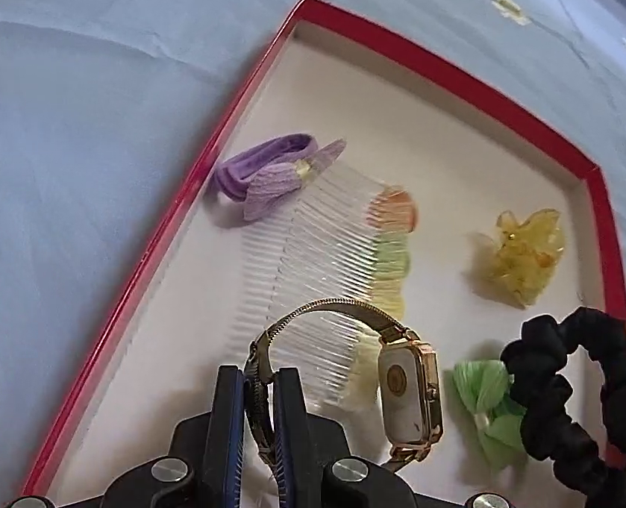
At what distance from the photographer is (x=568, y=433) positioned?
0.452 feet

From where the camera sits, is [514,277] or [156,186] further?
[514,277]

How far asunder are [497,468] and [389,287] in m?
0.088

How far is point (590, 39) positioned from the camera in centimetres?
43.2

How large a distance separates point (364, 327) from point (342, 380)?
0.020 metres

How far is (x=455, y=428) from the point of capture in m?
0.162

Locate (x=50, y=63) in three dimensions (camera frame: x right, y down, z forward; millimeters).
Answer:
(-117, -89, 172)

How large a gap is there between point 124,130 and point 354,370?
5.02 inches

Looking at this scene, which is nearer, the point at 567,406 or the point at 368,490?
the point at 368,490

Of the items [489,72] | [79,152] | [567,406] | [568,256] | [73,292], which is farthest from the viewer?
[489,72]

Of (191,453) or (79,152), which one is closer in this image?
(191,453)

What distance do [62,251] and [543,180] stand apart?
0.263 m

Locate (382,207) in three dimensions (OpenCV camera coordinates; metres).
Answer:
(0.026, -0.017, 0.169)

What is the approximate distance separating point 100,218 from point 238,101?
0.217ft

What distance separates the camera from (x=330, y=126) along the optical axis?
8.35 inches

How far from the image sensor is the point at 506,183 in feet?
0.797

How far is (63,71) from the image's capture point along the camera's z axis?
0.564ft

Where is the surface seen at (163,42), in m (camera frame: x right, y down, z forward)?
(-0.070, -0.104, 0.199)

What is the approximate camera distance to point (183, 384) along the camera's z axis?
0.442 feet

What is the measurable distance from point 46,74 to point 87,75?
0.019 m

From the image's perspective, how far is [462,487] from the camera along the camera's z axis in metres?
0.153

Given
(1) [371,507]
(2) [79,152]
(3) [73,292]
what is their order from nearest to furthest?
1. (1) [371,507]
2. (3) [73,292]
3. (2) [79,152]

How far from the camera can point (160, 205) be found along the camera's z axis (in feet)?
0.528
